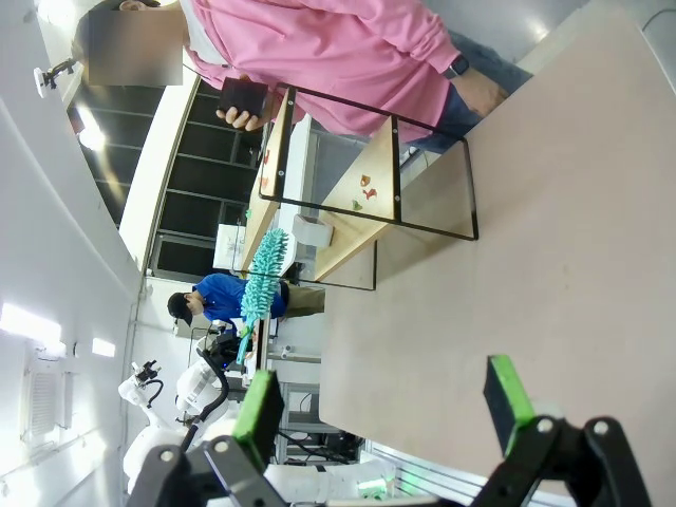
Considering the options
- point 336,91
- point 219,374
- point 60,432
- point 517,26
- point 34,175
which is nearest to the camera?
point 336,91

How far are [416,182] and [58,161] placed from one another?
2.393 m

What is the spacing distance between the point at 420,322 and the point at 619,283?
421mm

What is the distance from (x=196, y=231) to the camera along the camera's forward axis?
5.122 meters

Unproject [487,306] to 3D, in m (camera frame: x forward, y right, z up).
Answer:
(0.555, 0.238, -0.064)

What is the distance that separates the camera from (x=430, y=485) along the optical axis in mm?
775

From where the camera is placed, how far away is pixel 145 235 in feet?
15.736

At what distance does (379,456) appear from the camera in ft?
3.419

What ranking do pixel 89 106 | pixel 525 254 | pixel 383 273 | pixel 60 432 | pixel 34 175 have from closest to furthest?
pixel 525 254 < pixel 383 273 < pixel 34 175 < pixel 60 432 < pixel 89 106

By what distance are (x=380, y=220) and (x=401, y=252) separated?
31.2 cm

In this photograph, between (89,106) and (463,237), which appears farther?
(89,106)

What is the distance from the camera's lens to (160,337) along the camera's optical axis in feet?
15.958

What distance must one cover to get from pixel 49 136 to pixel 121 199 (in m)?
3.171

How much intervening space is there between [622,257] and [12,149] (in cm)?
240.6

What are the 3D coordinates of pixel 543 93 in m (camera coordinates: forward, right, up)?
(0.475, 0.316, 0.256)

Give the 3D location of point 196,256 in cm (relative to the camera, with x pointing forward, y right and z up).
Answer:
(510.3, -186.0, 12.4)

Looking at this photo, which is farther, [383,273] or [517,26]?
[517,26]

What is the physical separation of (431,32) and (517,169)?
0.267m

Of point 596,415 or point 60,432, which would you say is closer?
point 596,415

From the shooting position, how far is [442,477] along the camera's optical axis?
2.423 feet

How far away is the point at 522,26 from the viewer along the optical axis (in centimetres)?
141.6

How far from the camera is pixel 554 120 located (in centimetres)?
45.7

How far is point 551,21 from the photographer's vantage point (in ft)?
4.160
